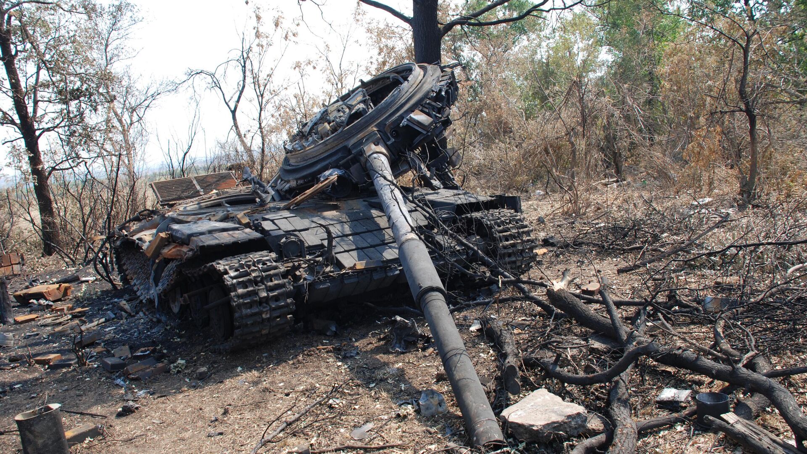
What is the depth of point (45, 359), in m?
5.422
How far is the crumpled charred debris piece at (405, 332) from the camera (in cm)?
503.1
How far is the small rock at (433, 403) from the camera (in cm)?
373.8
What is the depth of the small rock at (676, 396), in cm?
340.8
